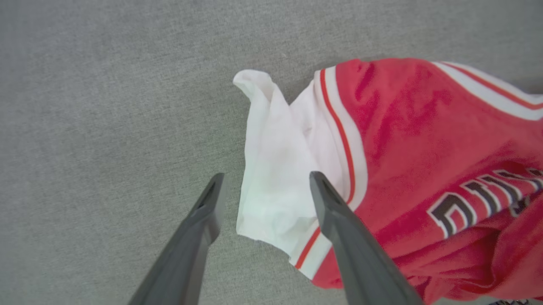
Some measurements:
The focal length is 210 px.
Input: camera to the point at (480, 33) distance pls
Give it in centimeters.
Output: about 15.0 centimeters
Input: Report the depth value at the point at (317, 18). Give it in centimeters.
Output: about 14.9 centimeters
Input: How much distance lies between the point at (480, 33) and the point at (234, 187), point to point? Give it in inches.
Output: about 8.8 inches
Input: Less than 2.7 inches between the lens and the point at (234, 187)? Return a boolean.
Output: false
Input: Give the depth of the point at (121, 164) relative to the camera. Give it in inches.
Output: about 6.1 inches
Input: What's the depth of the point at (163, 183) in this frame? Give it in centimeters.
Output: about 15.5 centimeters
